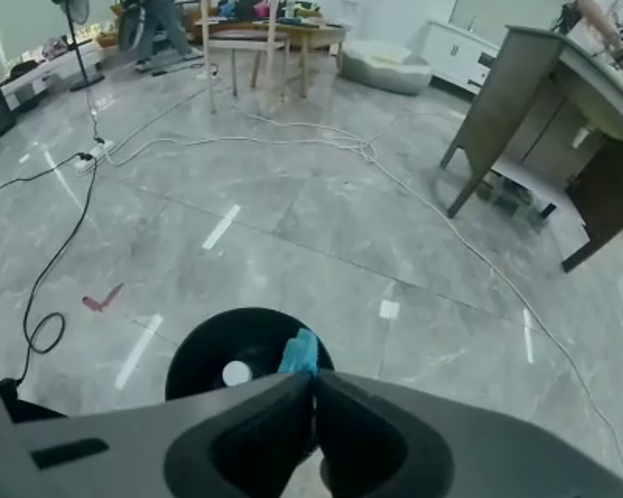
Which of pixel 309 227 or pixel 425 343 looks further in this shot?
pixel 309 227

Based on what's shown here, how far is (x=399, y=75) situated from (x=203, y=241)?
212.9 centimetres

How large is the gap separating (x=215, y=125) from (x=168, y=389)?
121.7 centimetres

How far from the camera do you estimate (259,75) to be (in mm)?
1655

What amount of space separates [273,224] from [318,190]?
0.782 feet

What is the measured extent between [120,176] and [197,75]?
1.422m

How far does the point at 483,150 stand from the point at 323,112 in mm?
939

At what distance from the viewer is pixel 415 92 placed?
1865mm

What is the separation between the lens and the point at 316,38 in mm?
1180

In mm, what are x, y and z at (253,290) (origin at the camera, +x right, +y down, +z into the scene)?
(-153, 107, 595)

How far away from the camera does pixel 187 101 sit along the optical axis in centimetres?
125.5

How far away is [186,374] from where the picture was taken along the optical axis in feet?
0.969

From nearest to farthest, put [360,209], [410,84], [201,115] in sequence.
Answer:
1. [360,209]
2. [201,115]
3. [410,84]

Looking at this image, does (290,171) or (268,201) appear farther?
(290,171)

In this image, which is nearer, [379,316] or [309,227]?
[379,316]

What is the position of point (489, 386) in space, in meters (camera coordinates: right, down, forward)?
(0.492, 0.378, 0.493)

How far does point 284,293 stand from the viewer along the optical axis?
601 millimetres

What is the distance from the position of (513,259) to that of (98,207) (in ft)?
5.371

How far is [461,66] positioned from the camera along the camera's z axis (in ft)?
6.636

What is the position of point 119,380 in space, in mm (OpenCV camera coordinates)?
(-448, 302, 408)

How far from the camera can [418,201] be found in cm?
90.4

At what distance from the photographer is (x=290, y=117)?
1218 millimetres

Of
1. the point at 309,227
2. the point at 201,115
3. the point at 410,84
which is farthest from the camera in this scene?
the point at 410,84
